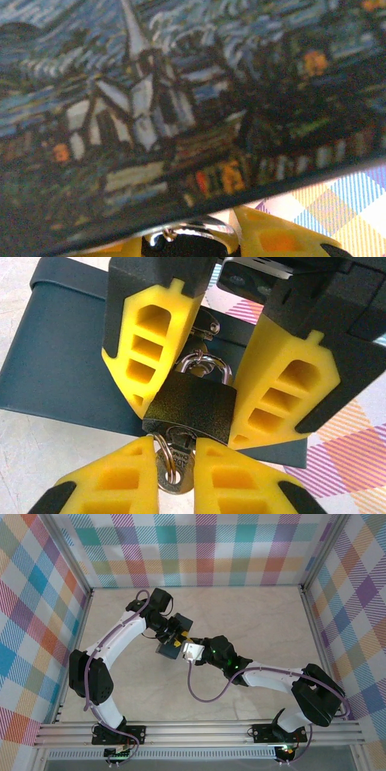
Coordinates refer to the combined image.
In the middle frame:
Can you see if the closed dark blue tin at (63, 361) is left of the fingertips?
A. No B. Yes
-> B. Yes
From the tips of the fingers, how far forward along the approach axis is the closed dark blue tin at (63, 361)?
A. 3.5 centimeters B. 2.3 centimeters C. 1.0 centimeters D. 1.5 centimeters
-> A. 3.5 centimeters
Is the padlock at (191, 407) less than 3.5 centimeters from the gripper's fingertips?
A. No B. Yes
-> B. Yes
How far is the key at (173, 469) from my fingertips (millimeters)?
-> 6 millimeters
